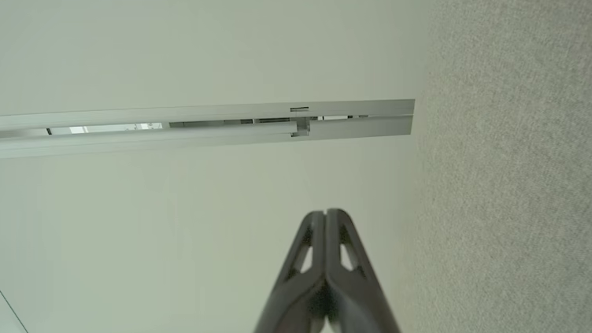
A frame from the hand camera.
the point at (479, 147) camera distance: 10.1 inches
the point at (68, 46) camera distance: 27.4 inches
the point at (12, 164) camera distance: 31.7 inches
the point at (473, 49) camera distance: 10.4 inches
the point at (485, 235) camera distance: 9.8 inches
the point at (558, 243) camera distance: 7.1 inches
